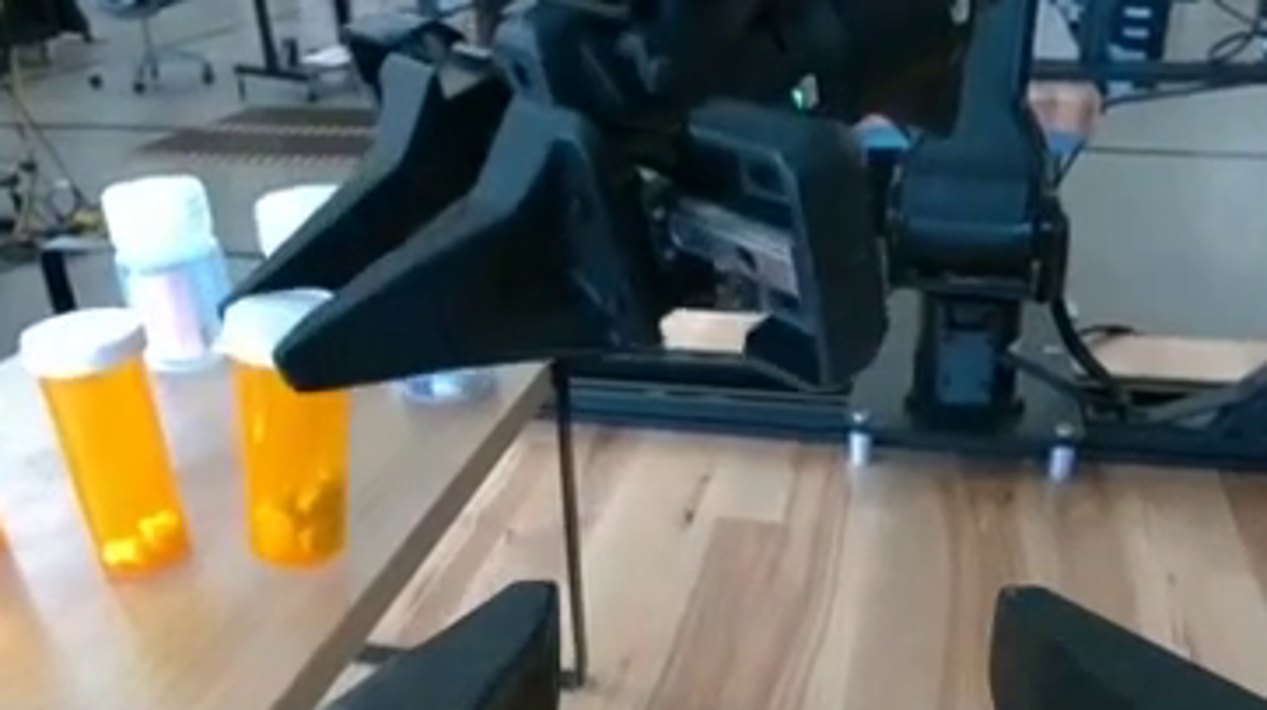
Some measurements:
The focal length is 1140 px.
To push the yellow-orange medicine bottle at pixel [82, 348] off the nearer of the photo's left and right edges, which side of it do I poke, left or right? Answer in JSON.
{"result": "right"}

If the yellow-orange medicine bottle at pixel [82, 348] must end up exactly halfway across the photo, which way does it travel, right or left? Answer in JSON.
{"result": "right"}

